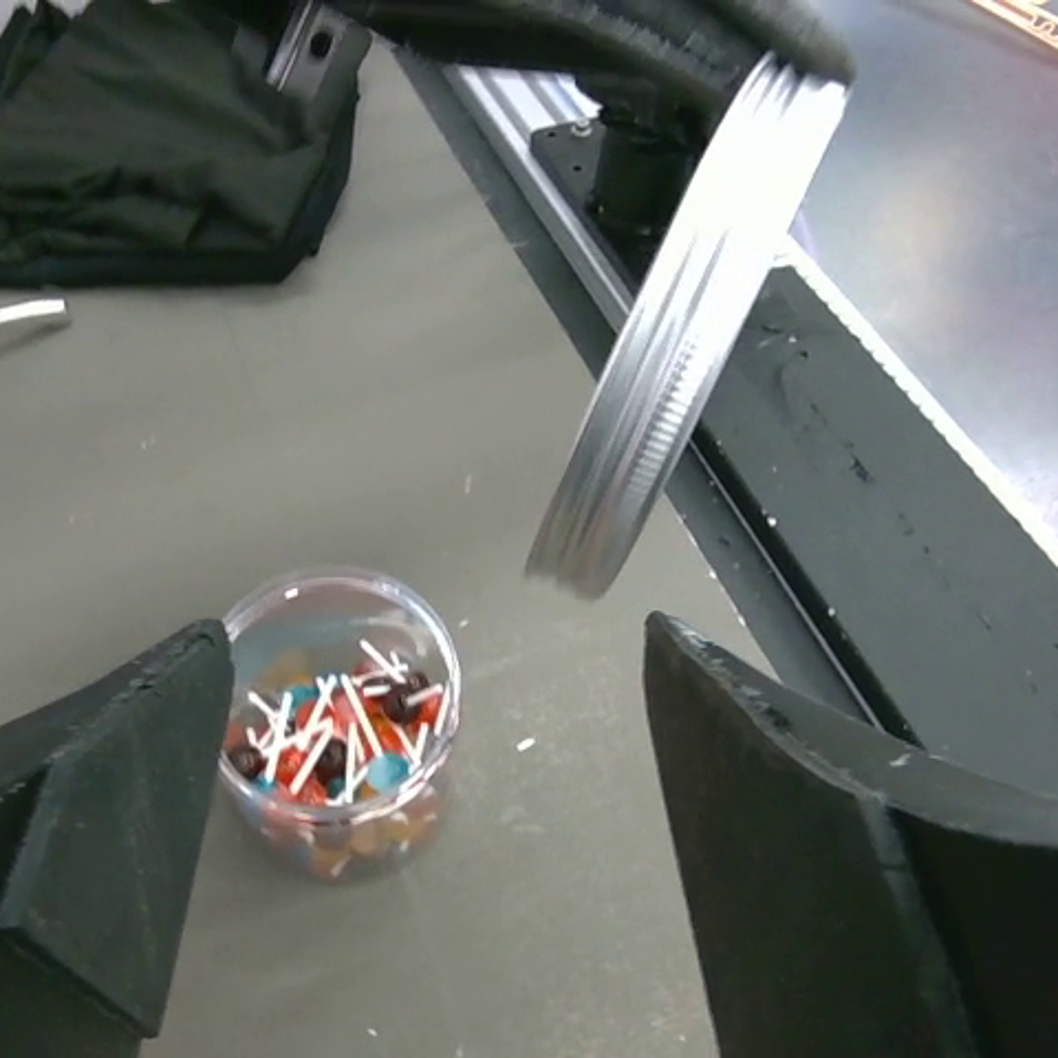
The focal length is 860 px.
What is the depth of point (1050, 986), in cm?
5.5
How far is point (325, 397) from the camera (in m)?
0.466
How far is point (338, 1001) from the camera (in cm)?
30.9
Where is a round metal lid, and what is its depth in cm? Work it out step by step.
Pixel: (741, 199)
Opposite edges: (562, 584), (801, 75)
Apparent size = √((801 − 562)² + (584 − 75)²) = 562 px
Actual size ≈ 7.7 cm
Distance from the camera = focal length × actual size ÷ apparent size = 860 × 7.7 ÷ 562 = 11.8 cm
